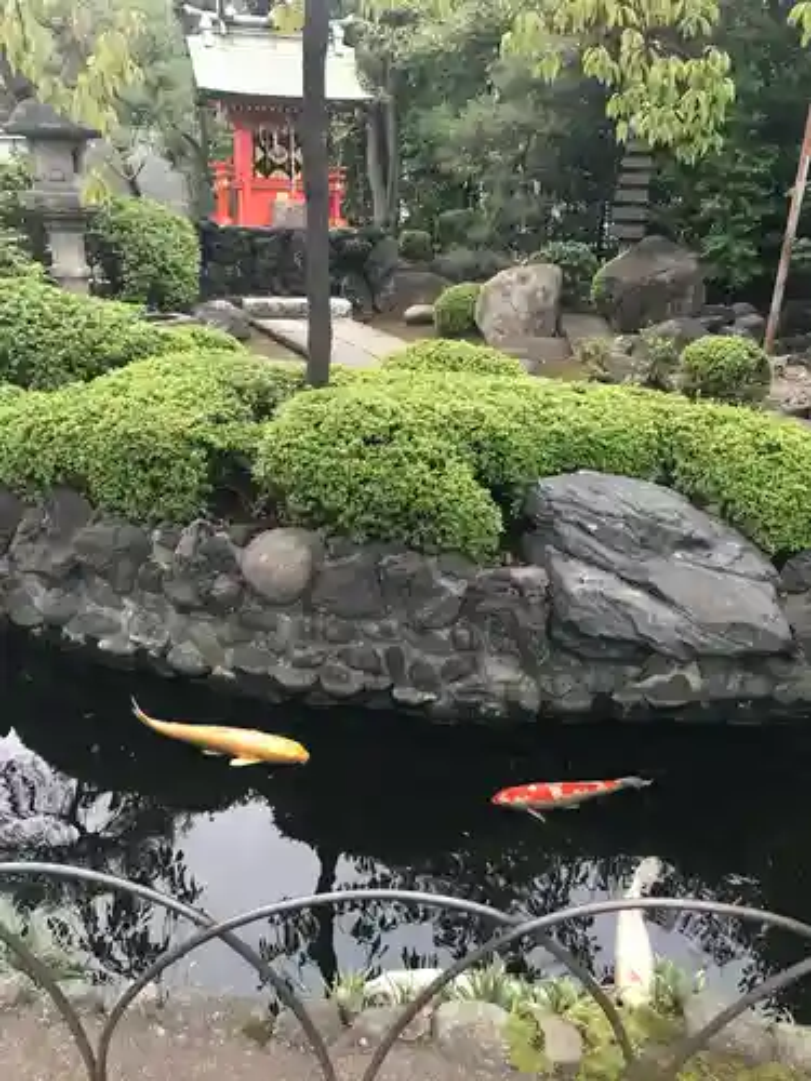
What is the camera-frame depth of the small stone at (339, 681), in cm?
605.5
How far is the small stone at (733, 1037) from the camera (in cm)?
281.7
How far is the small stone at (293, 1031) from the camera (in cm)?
285.4
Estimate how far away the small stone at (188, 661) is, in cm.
626.2
